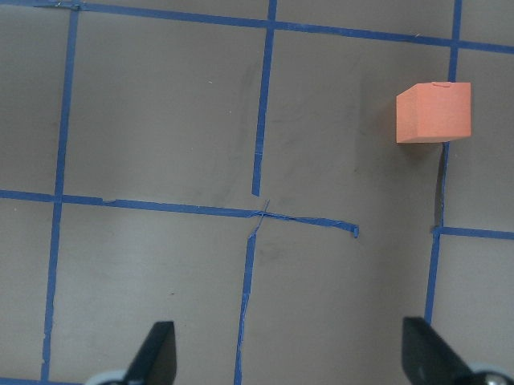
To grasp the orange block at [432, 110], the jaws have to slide right.
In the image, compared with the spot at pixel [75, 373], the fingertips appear higher.
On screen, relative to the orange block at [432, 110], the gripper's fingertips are lower.
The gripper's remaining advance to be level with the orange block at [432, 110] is 26.8 centimeters.
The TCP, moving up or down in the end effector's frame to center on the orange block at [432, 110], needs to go 12.3 centimeters up.
